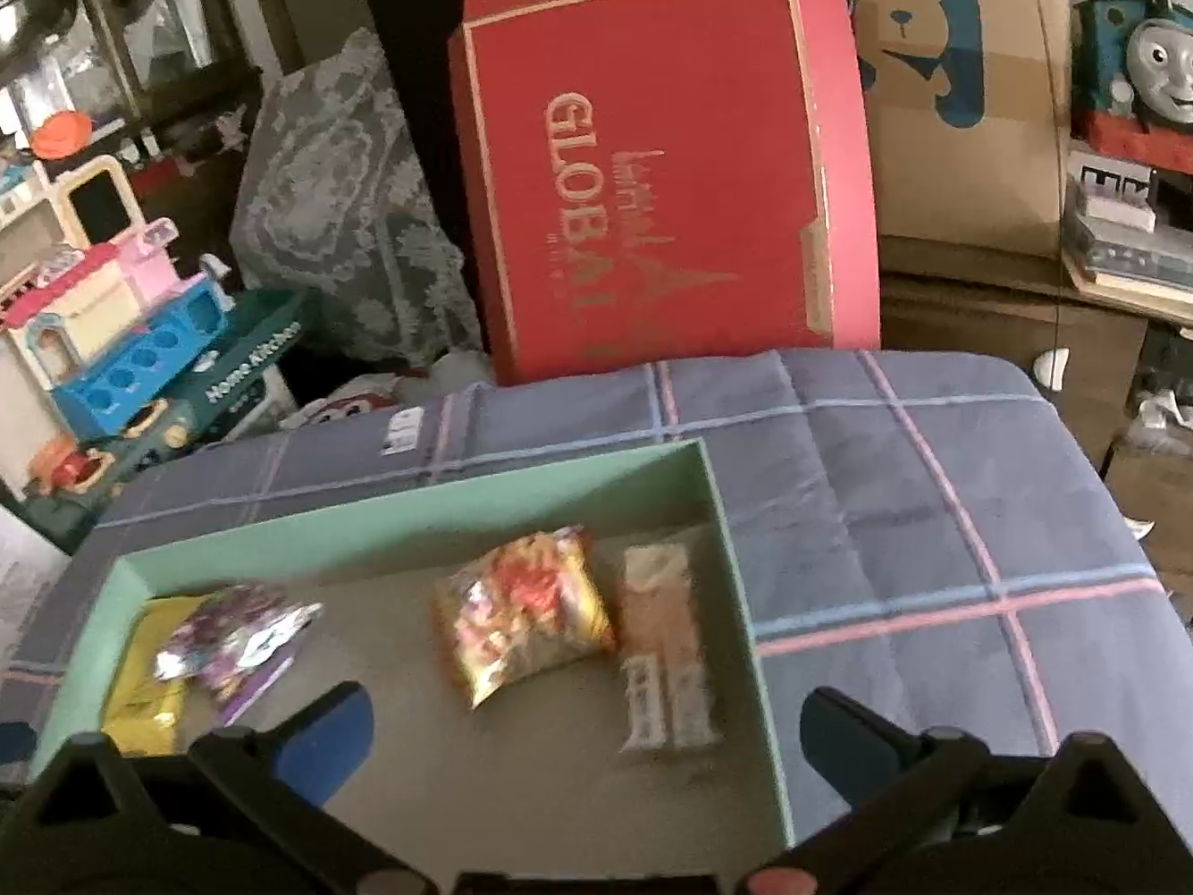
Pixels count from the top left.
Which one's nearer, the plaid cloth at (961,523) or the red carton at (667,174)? The plaid cloth.
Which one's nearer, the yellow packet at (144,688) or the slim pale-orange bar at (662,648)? The slim pale-orange bar.
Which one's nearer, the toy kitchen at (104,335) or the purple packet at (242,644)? The purple packet.
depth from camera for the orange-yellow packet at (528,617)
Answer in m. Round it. I'd estimate 0.28 m.
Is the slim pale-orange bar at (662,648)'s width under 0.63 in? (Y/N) N
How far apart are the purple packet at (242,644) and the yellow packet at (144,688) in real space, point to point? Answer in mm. I'd say 92 mm.
